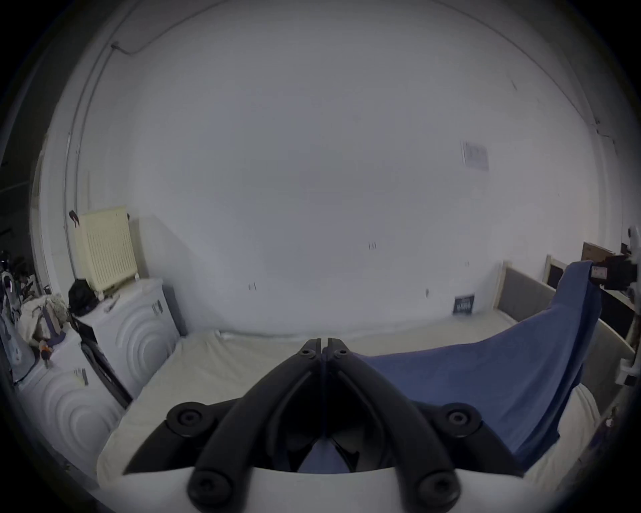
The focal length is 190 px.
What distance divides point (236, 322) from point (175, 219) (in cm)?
73.1

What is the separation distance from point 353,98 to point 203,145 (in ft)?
2.71

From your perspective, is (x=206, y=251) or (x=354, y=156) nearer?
(x=354, y=156)

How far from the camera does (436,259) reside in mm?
918

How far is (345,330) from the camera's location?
3.326 ft

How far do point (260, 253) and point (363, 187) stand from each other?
60.1 cm

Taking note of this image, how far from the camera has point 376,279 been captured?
0.95 meters

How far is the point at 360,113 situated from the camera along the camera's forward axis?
741 millimetres

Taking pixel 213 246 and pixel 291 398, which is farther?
pixel 213 246

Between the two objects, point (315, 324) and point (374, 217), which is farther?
point (315, 324)

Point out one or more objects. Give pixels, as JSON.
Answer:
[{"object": "cream radiator", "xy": [106, 253]}]

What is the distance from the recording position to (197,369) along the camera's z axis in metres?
0.65

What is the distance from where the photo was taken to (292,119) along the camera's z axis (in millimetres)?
758

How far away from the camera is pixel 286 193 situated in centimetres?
86.1

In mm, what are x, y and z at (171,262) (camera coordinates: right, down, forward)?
(-961, 36, 980)

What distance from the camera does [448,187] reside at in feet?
2.68

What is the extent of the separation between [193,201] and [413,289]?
4.339 ft

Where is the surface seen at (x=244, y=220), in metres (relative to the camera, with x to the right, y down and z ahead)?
(-0.384, -0.183, 0.900)
